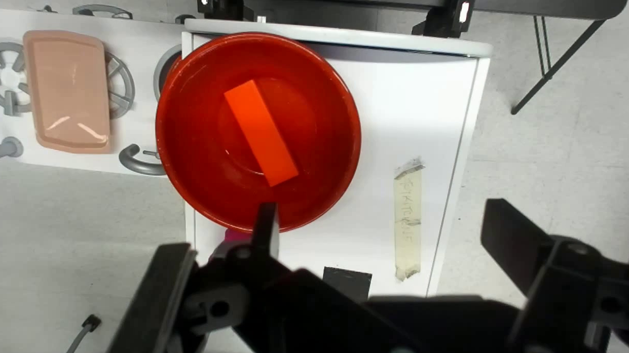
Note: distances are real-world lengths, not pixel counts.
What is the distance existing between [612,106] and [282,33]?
1235mm

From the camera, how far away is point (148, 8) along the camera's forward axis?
3.607ft

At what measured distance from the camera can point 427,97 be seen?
32.2 centimetres

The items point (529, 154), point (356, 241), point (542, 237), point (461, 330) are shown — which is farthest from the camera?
point (529, 154)

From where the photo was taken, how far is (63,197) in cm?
132.3

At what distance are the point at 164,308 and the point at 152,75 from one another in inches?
27.89

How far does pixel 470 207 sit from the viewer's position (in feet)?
4.08

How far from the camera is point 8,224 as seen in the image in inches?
54.32

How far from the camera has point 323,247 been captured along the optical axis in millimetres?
374

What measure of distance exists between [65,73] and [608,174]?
1.47 m

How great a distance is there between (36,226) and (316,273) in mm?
1416

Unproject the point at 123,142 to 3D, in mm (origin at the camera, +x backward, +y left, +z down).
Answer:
(-755, 383, -68)

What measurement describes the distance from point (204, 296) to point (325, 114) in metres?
0.23

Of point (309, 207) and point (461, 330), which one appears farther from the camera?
point (309, 207)

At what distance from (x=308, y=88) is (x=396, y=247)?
0.17m

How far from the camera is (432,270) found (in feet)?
1.21

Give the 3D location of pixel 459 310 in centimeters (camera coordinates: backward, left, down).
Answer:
(-9.3, -3.6, 3.3)

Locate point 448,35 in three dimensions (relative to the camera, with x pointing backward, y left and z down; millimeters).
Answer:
(-393, -140, -147)

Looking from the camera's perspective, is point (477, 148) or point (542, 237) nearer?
point (542, 237)

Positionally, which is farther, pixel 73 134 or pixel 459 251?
pixel 459 251

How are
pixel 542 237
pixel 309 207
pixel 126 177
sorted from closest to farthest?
1. pixel 542 237
2. pixel 309 207
3. pixel 126 177

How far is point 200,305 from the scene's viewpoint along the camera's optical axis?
0.355 ft

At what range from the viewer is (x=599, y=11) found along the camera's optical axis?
15.88 inches
